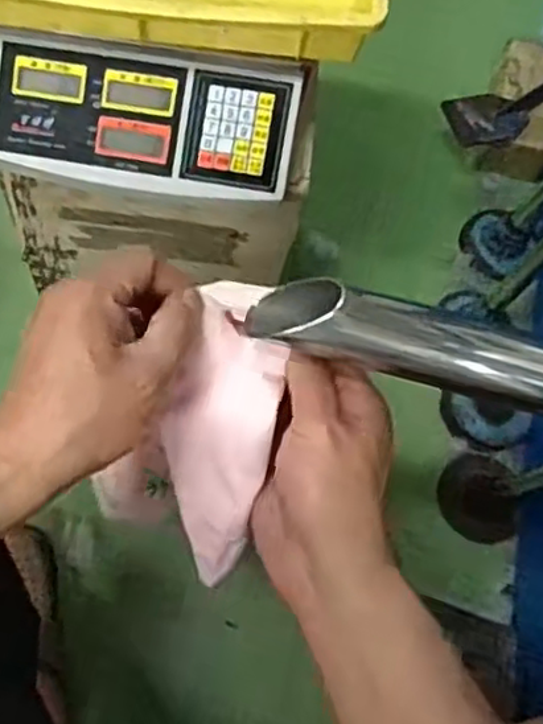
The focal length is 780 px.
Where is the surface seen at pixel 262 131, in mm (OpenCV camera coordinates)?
(-8, -193, 638)

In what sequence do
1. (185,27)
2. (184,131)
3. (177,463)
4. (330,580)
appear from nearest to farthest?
(330,580)
(177,463)
(185,27)
(184,131)

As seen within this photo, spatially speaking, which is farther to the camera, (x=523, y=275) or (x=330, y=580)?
(x=523, y=275)

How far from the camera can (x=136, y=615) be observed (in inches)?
36.62

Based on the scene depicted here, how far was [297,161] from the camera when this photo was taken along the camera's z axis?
27.38 inches

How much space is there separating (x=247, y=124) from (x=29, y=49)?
0.198 m

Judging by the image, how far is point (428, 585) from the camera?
3.376 ft

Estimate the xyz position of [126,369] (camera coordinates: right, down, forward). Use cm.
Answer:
(-6.6, 0.3, 35.3)

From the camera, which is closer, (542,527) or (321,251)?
(542,527)

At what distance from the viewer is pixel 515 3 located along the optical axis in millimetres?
1820

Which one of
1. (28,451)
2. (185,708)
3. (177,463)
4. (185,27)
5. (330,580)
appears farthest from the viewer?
(185,708)

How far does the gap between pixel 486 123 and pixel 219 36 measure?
2.086 feet

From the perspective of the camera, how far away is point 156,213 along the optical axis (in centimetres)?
76.2

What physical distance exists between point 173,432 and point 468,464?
0.672 m

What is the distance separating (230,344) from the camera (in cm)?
40.3

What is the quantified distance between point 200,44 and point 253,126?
88 mm

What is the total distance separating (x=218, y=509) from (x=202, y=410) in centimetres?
5.7

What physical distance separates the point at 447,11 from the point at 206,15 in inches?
59.61

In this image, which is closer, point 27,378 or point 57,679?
point 27,378

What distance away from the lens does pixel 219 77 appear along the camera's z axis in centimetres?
62.5

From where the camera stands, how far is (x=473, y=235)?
3.655 feet

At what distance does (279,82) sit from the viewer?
0.626m

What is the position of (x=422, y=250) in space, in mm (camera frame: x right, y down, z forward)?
(211, -163, 1138)
